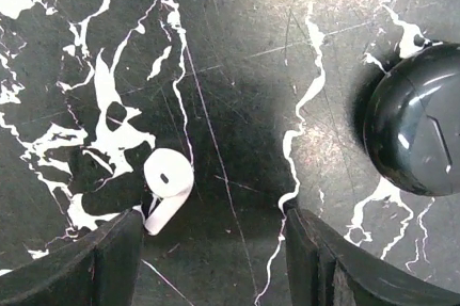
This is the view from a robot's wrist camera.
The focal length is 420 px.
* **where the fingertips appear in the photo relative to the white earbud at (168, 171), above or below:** below
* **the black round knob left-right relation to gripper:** right
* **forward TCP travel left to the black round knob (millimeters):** 6
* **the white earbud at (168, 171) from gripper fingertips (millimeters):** 23
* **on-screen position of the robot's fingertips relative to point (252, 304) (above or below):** above
